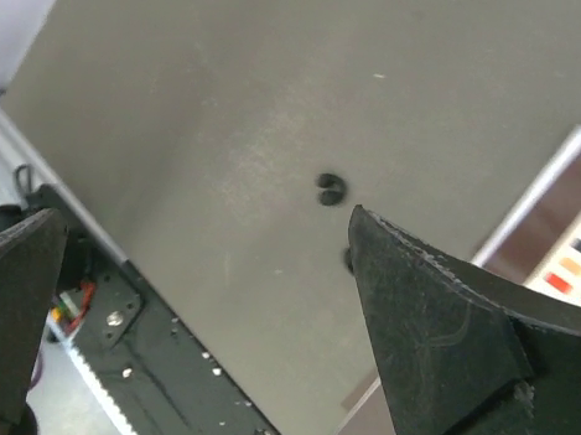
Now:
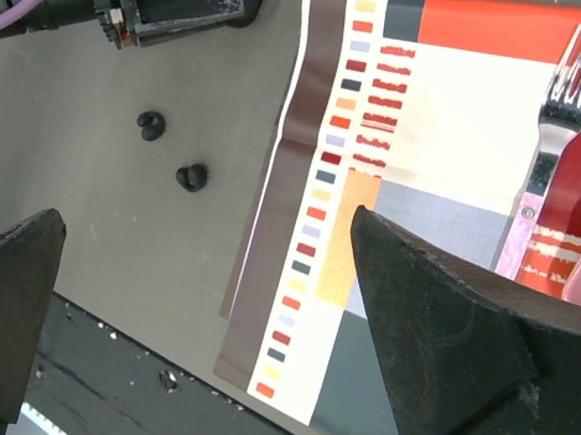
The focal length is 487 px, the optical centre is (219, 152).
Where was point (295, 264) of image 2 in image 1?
hidden
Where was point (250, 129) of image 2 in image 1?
[444, 242]
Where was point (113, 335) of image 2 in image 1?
[216, 371]
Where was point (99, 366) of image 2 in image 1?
[193, 393]
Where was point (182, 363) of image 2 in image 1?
[284, 432]
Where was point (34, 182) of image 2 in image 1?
[175, 186]
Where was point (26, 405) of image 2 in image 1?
[103, 392]
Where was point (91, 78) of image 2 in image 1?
[273, 109]
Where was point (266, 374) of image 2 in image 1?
out of view
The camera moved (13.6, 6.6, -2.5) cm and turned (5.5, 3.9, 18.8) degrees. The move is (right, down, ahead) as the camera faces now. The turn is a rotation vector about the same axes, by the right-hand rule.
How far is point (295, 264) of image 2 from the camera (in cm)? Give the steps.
Same point in image 1: hidden, so can't triangulate
Estimated depth: about 36.4 cm
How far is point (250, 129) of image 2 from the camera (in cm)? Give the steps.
Same point in image 1: (444, 242)
Lens distortion: small
Without the rotation = (444, 242) rotated by (-5.5, -3.9, -18.8) degrees = (432, 215)
Parallax in x = 432 - 250 = 182 px
Pixels from centre = 432 - 219 = 213 px
Depth = (focal length * move right - pixels from centre * move ahead) / parallax = (487 * 13.6 - 213 * (-2.5)) / 182 = (6623.2 - (-532.5)) / 182 = 7155.7 / 182 = 39.3 cm
